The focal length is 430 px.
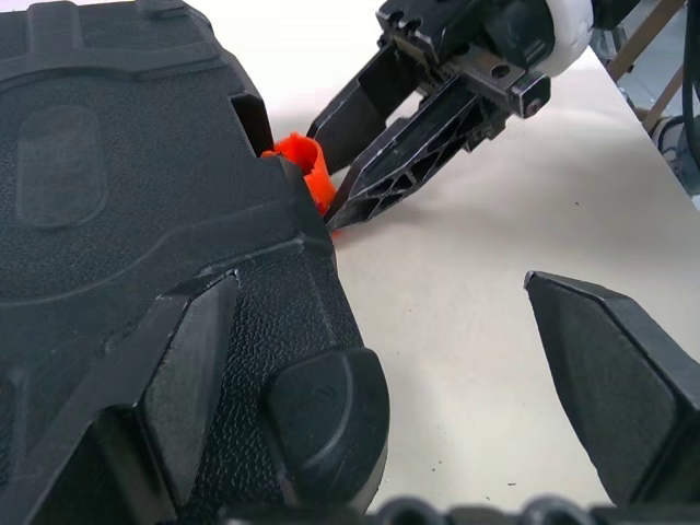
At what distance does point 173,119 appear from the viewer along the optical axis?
0.144 meters

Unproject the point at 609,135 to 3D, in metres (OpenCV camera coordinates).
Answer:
(0.158, -0.077, 0.261)

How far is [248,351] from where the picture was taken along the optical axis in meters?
0.099

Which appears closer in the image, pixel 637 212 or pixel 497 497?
pixel 497 497

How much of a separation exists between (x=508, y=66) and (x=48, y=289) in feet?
0.488

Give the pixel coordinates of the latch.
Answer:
[319,179]

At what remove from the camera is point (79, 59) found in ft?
0.525

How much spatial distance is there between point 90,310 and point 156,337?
4.2 cm

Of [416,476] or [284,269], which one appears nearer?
[284,269]

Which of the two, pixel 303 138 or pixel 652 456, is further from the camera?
pixel 303 138

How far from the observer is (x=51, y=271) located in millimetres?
106

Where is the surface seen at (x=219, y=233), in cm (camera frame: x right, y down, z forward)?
(-3.5, -0.8, 11.6)

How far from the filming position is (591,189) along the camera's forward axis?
228 millimetres

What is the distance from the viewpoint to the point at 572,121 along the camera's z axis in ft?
0.876

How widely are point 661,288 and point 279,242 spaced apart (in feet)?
0.570

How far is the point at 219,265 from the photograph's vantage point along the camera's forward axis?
11.0 centimetres

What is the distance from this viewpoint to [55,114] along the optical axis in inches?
5.58

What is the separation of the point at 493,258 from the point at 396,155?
0.069 meters
